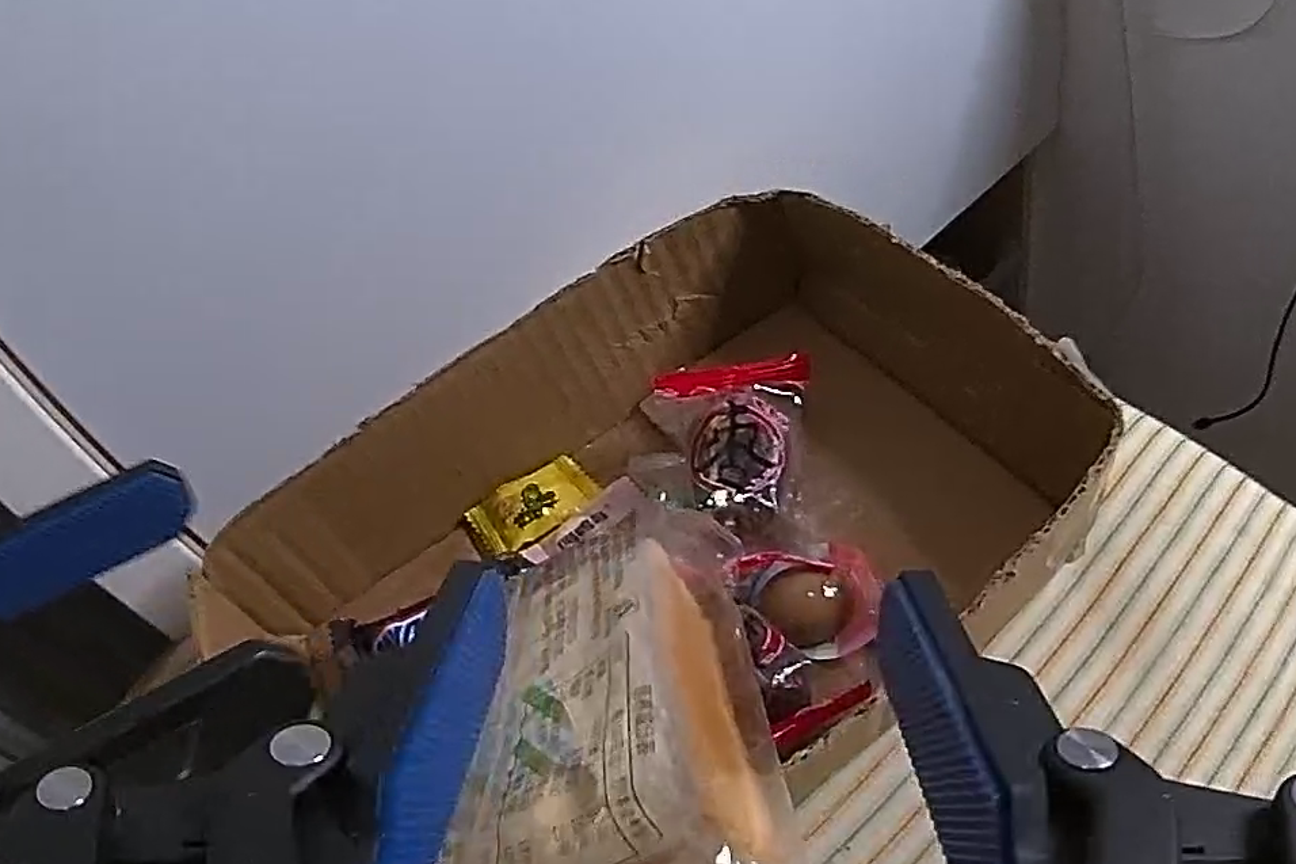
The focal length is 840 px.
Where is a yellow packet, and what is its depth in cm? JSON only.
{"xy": [532, 507], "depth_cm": 29.1}
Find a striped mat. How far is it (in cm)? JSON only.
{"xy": [1291, 738], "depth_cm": 18.2}
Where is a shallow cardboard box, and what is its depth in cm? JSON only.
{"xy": [898, 290], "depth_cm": 28.1}
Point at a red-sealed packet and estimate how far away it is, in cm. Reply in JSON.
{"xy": [742, 433], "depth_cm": 26.0}
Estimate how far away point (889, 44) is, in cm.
42.8
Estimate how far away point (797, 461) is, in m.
0.279
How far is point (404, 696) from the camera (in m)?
0.084
